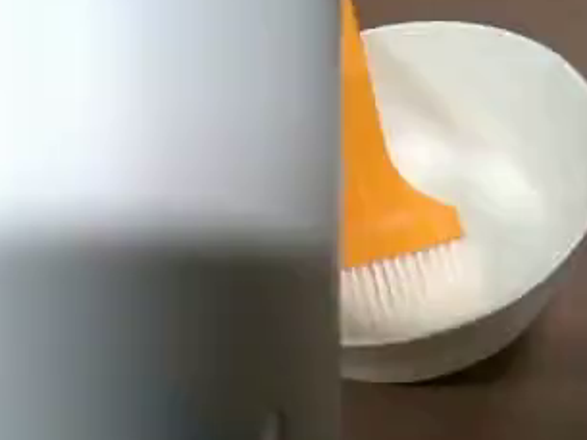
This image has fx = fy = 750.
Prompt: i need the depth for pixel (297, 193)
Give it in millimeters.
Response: Roughly 87 mm

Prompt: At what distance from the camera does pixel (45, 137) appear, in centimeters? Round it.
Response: Roughly 8 cm

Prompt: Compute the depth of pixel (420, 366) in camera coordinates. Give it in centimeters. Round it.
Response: Roughly 21 cm

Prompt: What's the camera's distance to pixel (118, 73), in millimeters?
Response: Roughly 77 mm

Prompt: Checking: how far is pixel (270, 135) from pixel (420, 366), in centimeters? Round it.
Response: Roughly 14 cm

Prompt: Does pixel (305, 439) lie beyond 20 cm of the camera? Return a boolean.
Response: False

